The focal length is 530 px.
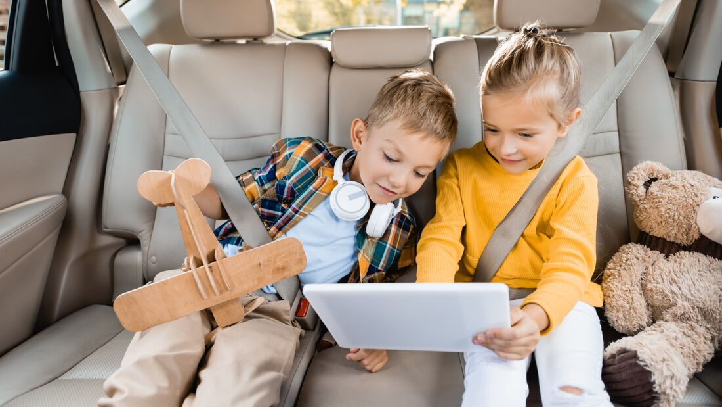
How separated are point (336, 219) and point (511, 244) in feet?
1.48

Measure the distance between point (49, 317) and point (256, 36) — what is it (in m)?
1.07

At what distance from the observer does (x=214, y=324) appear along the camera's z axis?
119 cm

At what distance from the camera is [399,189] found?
1249mm

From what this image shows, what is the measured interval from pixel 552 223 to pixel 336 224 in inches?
21.3

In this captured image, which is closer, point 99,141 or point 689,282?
point 689,282

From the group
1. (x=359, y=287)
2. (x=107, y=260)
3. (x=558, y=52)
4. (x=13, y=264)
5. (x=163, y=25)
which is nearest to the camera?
(x=359, y=287)

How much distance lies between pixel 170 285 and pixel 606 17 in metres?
1.96

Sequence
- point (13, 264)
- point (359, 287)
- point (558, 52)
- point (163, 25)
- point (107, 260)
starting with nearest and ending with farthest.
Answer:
point (359, 287), point (558, 52), point (13, 264), point (107, 260), point (163, 25)

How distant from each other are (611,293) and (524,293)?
0.71 ft

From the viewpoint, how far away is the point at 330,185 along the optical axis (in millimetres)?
1409

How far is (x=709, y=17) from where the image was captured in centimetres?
158

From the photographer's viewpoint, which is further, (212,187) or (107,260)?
(107,260)

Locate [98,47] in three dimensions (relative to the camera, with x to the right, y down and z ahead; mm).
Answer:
(-862, -510, 1724)

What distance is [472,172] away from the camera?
4.51ft

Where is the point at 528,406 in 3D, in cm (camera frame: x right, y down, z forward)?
(35, 43, 111)

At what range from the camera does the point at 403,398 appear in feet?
3.69

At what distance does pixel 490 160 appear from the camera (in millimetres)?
1352

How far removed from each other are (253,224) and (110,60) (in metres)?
0.91

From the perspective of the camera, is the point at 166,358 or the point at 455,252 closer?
the point at 166,358

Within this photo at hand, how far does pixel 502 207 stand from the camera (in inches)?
53.0

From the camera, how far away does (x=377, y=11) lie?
4.37 m

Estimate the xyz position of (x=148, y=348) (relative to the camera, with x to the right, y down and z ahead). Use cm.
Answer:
(-41, 28, 102)
